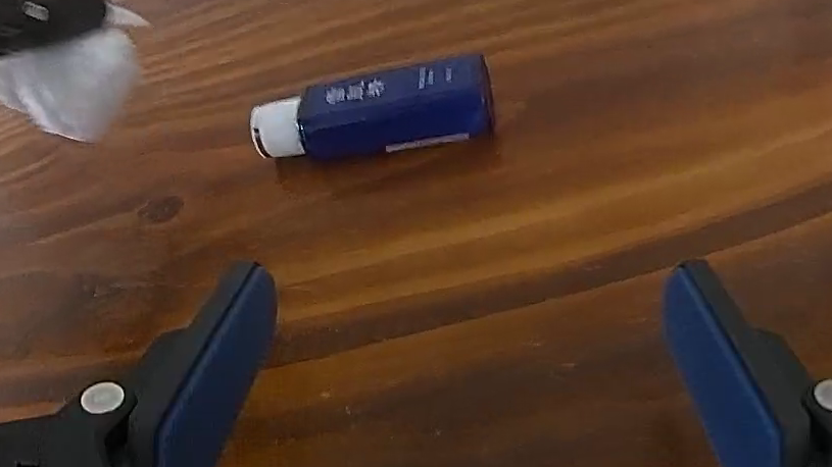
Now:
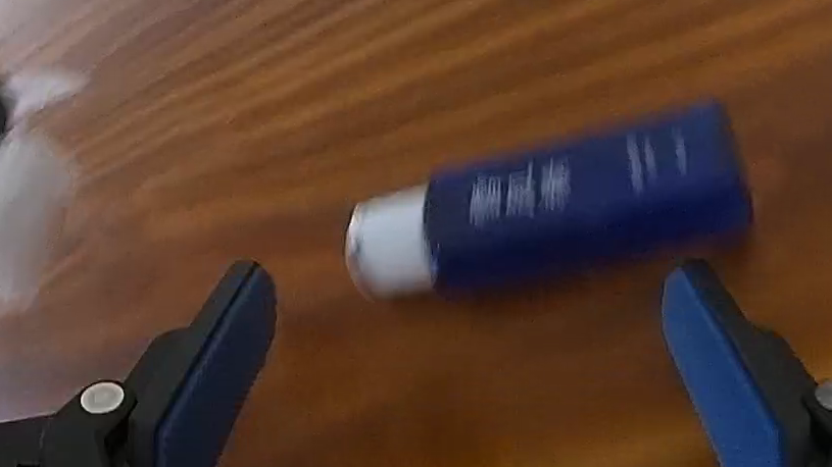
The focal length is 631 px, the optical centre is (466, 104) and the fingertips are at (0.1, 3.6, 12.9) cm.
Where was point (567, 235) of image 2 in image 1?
[380, 118]
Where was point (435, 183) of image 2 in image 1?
[308, 90]
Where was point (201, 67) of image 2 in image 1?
[166, 45]
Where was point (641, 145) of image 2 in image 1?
[427, 71]
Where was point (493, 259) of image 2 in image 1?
[335, 130]
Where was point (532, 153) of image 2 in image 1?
[364, 74]
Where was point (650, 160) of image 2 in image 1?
[431, 78]
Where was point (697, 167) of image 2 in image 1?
[457, 81]
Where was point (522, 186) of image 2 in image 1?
[356, 89]
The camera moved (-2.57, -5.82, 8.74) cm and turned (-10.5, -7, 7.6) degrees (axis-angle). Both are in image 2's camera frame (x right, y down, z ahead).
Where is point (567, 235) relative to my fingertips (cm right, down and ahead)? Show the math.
In image 1: (380, 118)
Lens distortion: small
Corrected for the turn = (380, 118) rotated by (10.5, 7, -7.6) degrees = (452, 8)
Disparity in y = 8 - 235 = -227 px
Pixels from centre = 8 - 104 = -96 px
Depth = (focal length * move down - pixels from centre * move ahead) / disparity = (631 * (-5.82) - (-96) * 8.74) / (-227) = (-3672.42 - (-839.04)) / (-227) = -2833.38 / (-227) = 12.5 cm
Right of the camera = (x - centre x) * depth / focal length = (567 - 466) * 12.5 / 631 = 2.0 cm
Down from the camera = (y - centre y) * depth / focal length = (235 - 104) * 12.5 / 631 = 2.6 cm
Offset = (right, down, depth) - fingertips = (2.0, 2.6, 12.5) - (0.1, 3.6, 12.9) = (1.9, -1.0, -0.4) cm
If I closed now, would that point be between the fingertips? maybe
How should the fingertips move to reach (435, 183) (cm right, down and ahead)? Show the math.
In image 1: (308, 90)
Lens distortion: small
Corrected for the turn = (308, 90) rotated by (10.5, 7, -7.6) degrees = (378, -10)
Disparity in y = -10 - 183 = -193 px
Pixels from centre = -10 - 104 = -114 px
Depth = (focal length * move down - pixels from centre * move ahead) / disparity = (631 * (-5.82) - (-114) * 8.74) / (-193) = (-3672.42 - (-996.36)) / (-193) = -2676.06 / (-193) = 13.9 cm
Right of the camera = (x - centre x) * depth / focal length = (435 - 466) * 13.9 / 631 = -0.7 cm
Down from the camera = (y - centre y) * depth / focal length = (183 - 104) * 13.9 / 631 = 1.7 cm
Offset = (right, down, depth) - fingertips = (-0.7, 1.7, 13.9) - (0.1, 3.6, 12.9) = (-0.8, -1.9, 1.0) cm
If I closed now, would that point be between the fingertips? maybe
